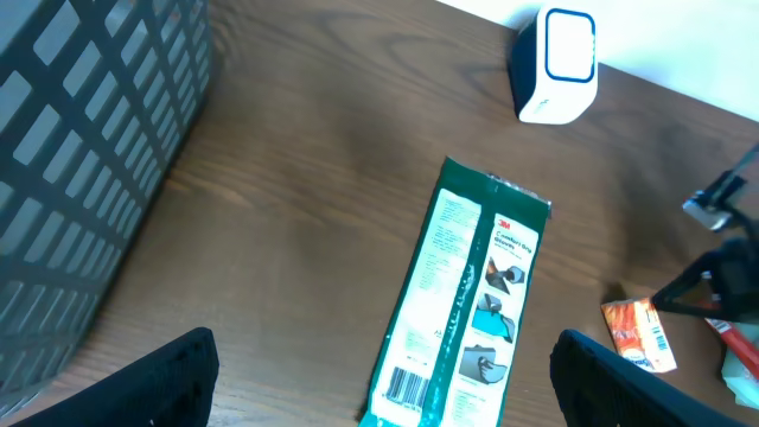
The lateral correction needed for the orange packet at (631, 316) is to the right.
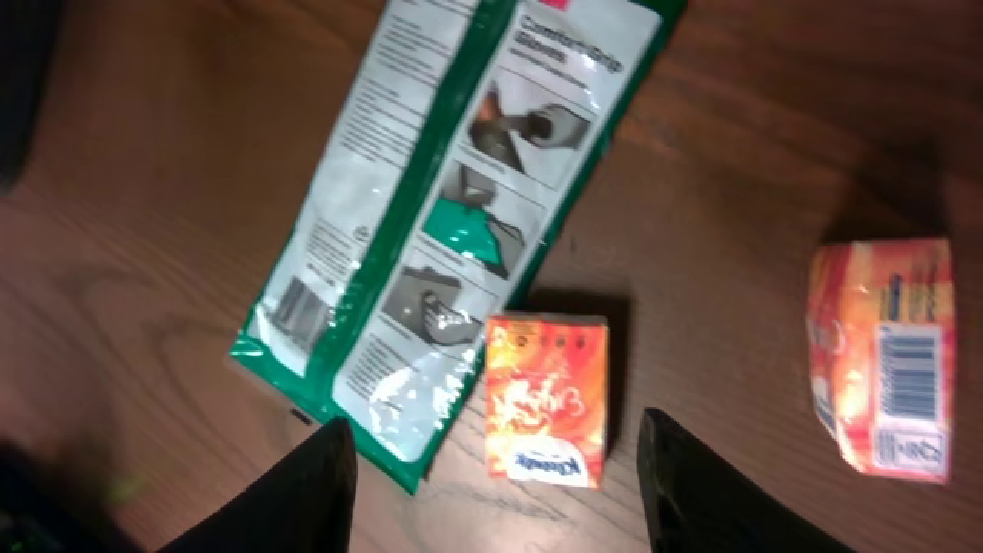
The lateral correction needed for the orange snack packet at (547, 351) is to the right.
